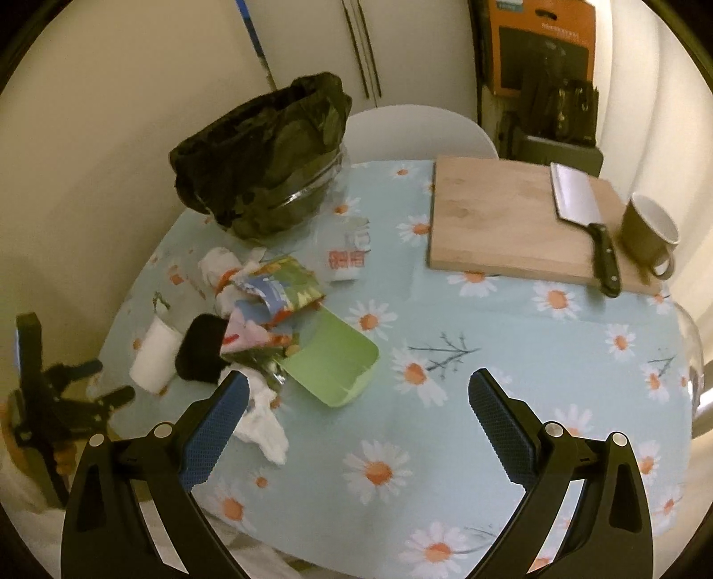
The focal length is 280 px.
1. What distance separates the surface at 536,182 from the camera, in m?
0.336 m
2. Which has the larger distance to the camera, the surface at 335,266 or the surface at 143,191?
The surface at 143,191
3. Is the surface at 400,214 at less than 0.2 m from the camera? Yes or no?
No
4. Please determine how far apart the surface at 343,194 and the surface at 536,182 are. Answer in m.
0.312 m
